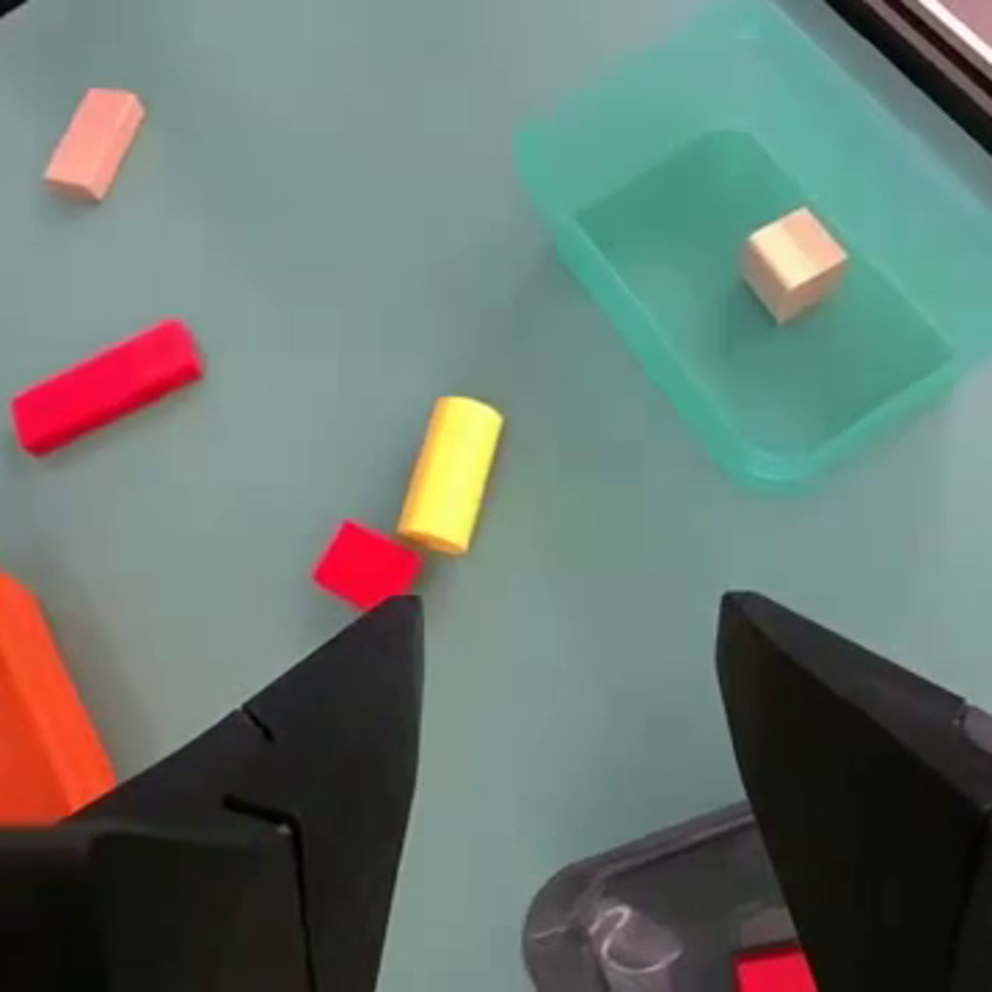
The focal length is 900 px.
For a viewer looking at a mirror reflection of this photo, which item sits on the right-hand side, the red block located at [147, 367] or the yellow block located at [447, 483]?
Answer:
the red block
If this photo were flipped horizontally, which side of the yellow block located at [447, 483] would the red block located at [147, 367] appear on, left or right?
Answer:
right
